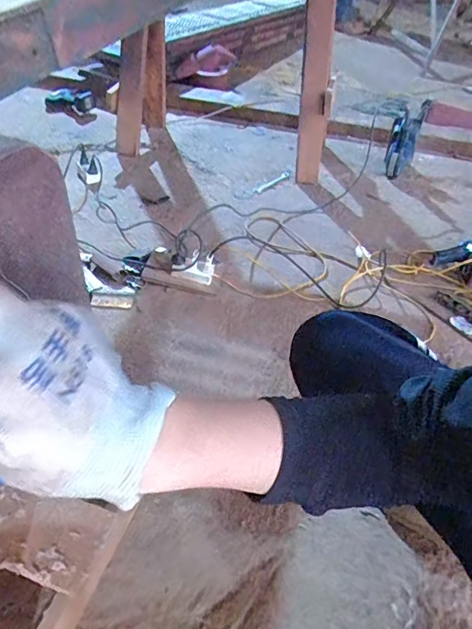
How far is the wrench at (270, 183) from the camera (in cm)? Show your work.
Edge pixels: (253, 193), (290, 173)
True size across the view: about 15.2 cm
Apparent size = sqrt((290 - 253)^2 + (193 - 173)^2) = 42 px
Focal length: about 460 px
Depth = focal length * true size / apparent size = 460 * 15.2 / 42 = 166.5 cm
